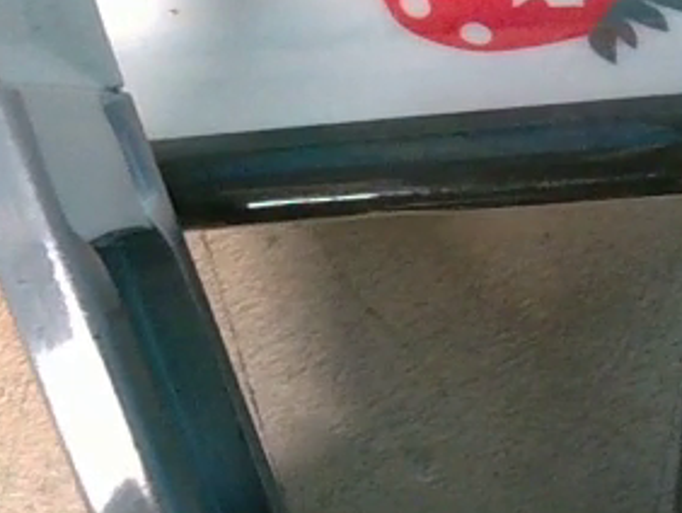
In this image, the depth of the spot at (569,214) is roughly 9.6 cm.
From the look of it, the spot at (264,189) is 9.5 cm from the camera.
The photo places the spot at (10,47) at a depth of 7.2 cm.
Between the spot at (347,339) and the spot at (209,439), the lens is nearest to the spot at (209,439).
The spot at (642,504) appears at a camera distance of 9.4 cm.
